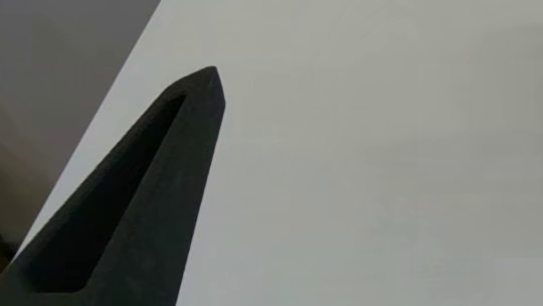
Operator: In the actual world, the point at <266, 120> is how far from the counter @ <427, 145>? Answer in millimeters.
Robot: 111 millimeters
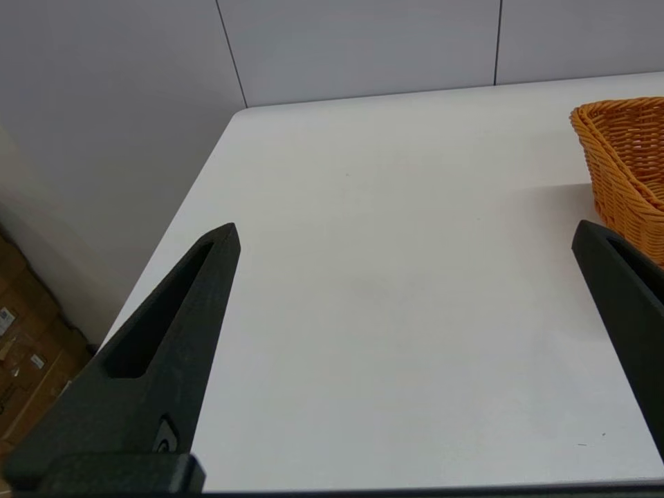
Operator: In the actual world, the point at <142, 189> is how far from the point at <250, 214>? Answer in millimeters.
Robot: 443 millimeters
